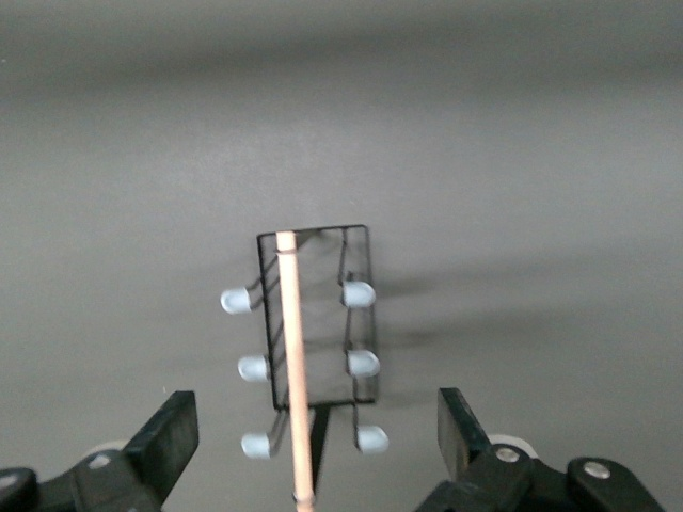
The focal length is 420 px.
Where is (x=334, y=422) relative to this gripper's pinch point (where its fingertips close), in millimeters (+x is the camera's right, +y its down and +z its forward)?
(-3, 148, 371)

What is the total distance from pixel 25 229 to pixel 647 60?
769 millimetres

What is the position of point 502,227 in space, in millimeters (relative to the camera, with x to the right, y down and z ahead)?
(188, -39, 493)

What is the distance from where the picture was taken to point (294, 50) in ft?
1.561

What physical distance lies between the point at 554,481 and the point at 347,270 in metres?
0.412

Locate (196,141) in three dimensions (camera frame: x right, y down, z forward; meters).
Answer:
(-0.177, -0.143, 0.494)

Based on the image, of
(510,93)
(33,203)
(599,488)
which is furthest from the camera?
(33,203)

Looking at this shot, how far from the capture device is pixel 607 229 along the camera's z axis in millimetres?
488

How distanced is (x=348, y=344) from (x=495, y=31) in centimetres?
40.3

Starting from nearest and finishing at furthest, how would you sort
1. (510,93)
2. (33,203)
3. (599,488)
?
(599,488)
(510,93)
(33,203)

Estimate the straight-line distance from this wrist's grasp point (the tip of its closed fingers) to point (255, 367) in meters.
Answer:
0.217

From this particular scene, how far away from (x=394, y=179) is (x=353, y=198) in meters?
0.053

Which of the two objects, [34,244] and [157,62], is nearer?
[157,62]

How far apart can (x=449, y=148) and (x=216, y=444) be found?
1.576ft

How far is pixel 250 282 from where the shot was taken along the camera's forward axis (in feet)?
1.688

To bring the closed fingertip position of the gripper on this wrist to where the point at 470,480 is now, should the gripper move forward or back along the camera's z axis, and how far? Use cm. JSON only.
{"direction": "back", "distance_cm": 7.1}

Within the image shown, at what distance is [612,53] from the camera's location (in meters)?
0.463

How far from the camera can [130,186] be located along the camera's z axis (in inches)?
19.85

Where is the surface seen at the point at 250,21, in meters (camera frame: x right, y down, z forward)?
(-0.109, -0.275, 0.473)

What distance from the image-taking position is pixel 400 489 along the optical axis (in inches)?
21.41

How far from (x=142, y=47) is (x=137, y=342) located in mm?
362

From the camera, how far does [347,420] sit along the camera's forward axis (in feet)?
1.752

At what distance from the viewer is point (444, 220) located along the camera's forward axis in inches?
19.48

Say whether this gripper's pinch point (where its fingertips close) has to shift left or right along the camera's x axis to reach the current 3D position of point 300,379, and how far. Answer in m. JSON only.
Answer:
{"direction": "left", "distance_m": 0.026}

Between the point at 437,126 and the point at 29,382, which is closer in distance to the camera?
the point at 437,126

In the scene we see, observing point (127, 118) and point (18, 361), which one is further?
point (18, 361)

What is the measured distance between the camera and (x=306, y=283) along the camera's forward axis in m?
0.512
